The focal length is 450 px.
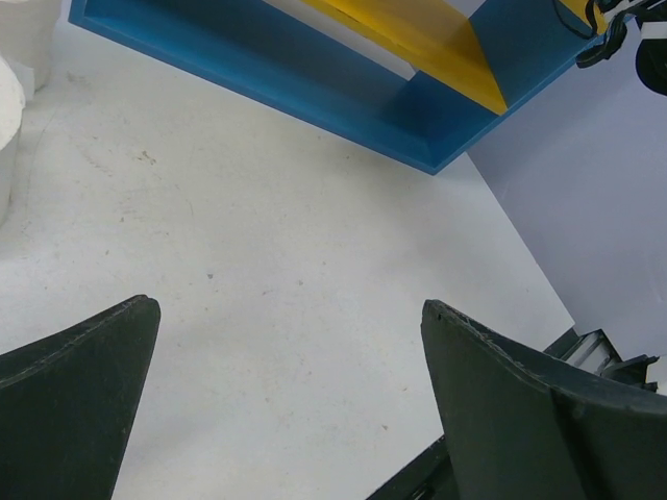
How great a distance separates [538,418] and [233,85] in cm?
51.5

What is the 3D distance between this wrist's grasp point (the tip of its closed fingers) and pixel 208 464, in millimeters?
225

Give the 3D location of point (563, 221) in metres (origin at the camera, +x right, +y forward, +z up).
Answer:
(0.380, 0.774, 0.048)

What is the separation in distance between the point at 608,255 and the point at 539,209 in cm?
12.7

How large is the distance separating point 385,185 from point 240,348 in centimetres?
32.8

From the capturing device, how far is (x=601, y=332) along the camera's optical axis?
76.3 cm

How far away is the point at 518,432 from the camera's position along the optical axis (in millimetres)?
84

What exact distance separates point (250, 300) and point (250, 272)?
2.8cm

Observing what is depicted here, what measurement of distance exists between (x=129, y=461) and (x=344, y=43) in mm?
657

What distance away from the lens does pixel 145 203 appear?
0.383 meters

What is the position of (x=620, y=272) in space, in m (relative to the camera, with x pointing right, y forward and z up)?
(0.445, 0.727, -0.035)

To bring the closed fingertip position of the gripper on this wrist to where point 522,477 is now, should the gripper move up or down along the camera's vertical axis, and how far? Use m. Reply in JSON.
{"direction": "down", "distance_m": 0.022}

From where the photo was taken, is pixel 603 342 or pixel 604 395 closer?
pixel 604 395

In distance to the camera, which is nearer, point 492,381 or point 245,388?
point 492,381

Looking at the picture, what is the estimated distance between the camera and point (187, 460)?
0.306 meters

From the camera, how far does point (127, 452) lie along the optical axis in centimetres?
28.6

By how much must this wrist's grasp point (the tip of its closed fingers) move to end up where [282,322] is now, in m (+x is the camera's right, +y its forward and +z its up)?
(-0.031, 0.261, -0.047)

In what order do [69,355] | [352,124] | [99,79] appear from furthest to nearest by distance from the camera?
1. [352,124]
2. [99,79]
3. [69,355]

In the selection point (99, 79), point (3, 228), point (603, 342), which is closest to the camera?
point (3, 228)

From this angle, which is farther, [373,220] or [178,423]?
[373,220]

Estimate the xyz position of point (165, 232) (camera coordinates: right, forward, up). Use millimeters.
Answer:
(-146, 381, 15)

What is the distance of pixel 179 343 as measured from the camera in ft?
1.124

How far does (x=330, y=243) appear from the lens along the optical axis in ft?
1.630

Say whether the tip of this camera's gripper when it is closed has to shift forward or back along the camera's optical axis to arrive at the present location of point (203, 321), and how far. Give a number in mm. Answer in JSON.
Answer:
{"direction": "forward", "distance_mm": 215}

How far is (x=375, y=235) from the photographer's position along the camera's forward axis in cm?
55.0

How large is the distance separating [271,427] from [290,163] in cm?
29.4

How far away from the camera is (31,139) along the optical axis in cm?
34.8
